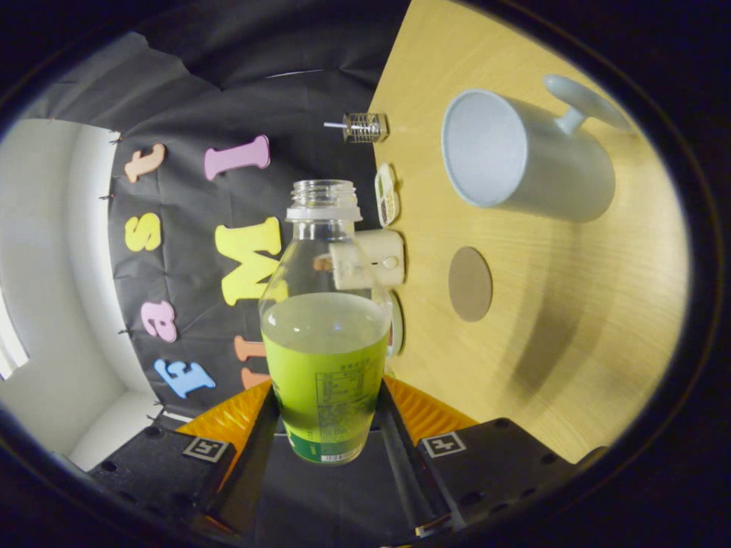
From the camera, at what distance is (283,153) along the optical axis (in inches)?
28.81

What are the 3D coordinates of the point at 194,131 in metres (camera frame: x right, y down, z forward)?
(-0.658, -0.689, 0.640)

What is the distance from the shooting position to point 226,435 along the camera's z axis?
0.065 metres

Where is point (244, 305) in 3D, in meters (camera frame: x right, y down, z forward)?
(-0.450, 0.136, 0.831)

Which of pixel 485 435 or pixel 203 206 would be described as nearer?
pixel 485 435

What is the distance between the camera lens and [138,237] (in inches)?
27.44

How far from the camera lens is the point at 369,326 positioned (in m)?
0.099

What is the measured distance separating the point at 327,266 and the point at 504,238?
211 millimetres

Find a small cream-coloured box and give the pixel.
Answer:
(371, 259)

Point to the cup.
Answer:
(523, 155)

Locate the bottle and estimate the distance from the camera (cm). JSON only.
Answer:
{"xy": [324, 328], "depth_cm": 9.2}

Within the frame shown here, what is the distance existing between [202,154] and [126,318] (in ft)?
3.199

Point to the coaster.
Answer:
[469, 283]

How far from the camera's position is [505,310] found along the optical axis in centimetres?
23.0

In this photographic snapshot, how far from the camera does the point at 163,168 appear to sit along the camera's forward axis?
2.144ft

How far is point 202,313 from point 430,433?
1003 millimetres

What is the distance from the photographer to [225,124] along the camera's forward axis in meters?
0.661

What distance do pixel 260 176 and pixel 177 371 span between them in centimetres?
110.0

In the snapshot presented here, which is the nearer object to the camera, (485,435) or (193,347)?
(485,435)

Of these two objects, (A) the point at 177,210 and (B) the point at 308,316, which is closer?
(B) the point at 308,316

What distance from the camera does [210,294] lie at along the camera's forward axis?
804 millimetres

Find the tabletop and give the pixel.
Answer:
[564, 335]
